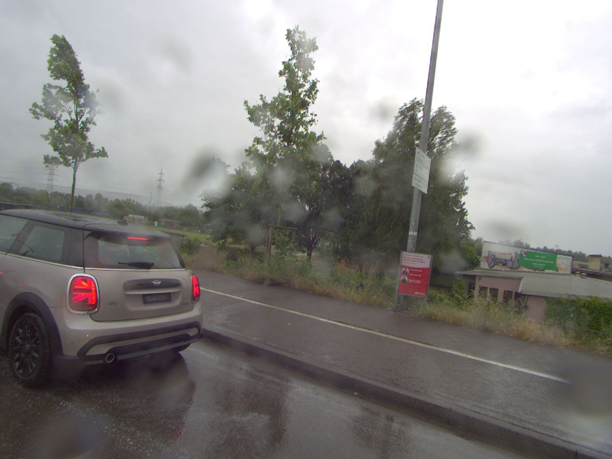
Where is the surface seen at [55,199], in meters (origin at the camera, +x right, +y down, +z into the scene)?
(-14.18, -1.66, 21.22)

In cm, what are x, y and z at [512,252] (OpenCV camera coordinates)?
(2736, 294, 5046)

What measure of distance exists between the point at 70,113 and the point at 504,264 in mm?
51158

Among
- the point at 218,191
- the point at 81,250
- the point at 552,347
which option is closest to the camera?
the point at 81,250

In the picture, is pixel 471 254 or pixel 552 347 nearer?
pixel 552 347

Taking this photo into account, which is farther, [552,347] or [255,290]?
[255,290]

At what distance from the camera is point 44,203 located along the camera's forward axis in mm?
20706

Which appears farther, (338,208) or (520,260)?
(520,260)

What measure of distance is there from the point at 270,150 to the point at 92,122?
12.9 metres

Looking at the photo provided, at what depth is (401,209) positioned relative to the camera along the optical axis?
3356 centimetres

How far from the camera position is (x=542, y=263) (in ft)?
160

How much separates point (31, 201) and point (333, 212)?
2574cm

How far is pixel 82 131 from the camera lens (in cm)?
1736

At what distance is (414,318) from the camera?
7.54 m

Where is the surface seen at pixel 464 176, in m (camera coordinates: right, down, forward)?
(13.57, -4.35, 32.56)

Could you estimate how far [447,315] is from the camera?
752 centimetres

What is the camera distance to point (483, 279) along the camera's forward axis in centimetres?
3529

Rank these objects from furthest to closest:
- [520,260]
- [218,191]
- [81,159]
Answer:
[520,260] → [218,191] → [81,159]

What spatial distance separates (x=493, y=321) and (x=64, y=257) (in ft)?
23.5

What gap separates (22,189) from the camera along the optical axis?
20122 millimetres

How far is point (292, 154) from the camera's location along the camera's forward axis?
12.0m

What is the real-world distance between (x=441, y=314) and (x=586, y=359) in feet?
7.68

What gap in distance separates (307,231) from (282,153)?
32025mm
